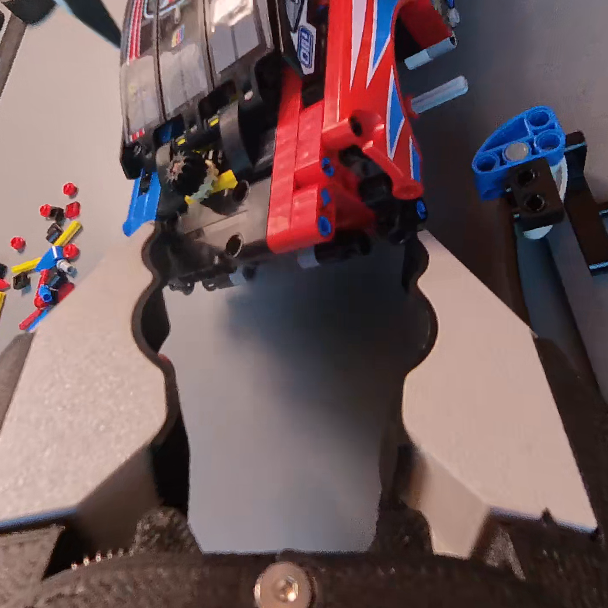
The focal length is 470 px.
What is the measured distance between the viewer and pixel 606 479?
0.228 ft

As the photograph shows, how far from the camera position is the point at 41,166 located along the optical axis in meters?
0.290

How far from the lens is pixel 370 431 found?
0.536ft

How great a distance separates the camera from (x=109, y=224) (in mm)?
247

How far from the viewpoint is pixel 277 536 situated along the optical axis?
167 millimetres

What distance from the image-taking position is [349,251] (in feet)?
0.428

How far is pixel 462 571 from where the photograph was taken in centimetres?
5.5

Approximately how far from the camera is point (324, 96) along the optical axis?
0.114m

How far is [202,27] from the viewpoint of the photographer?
132mm
